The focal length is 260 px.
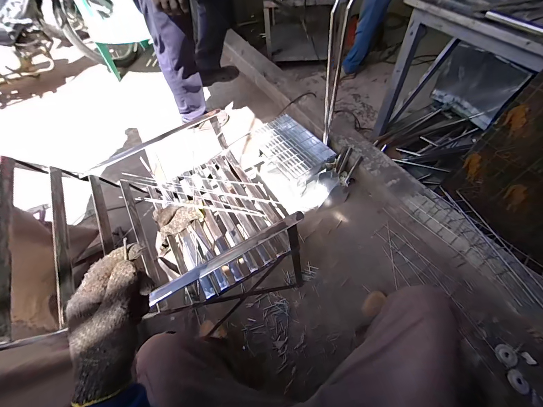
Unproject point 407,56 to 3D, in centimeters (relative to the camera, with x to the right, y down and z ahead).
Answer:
(61.3, -66.5, 116.0)

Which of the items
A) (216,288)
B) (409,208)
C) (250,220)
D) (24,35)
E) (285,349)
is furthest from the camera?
(24,35)

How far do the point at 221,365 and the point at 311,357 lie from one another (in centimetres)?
43.3

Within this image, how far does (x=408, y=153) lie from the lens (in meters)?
1.432

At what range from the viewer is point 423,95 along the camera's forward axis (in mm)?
1763

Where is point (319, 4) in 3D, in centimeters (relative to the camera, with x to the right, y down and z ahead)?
(35.1, -145.5, 188.3)

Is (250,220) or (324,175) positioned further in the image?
(324,175)

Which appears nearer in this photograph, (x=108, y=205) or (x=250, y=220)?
(x=250, y=220)

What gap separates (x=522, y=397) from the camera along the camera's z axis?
0.747m

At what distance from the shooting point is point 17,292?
35.23 inches

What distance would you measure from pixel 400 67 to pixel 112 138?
169.8 centimetres

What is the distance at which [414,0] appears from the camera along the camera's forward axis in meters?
1.006

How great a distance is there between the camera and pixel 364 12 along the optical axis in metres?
1.878

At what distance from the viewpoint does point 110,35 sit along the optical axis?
2066 mm

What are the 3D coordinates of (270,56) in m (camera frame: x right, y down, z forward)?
(-0.010, -1.333, 2.326)

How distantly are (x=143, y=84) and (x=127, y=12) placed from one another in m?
0.647

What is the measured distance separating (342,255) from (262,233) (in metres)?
0.682

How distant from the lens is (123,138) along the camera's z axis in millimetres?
1629

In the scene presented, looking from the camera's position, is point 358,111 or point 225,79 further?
point 358,111

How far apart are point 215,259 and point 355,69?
230.8 centimetres

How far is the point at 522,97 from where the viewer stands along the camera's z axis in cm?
83.3

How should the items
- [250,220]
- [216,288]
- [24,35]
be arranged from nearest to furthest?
[216,288] → [250,220] → [24,35]

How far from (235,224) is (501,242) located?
974 millimetres
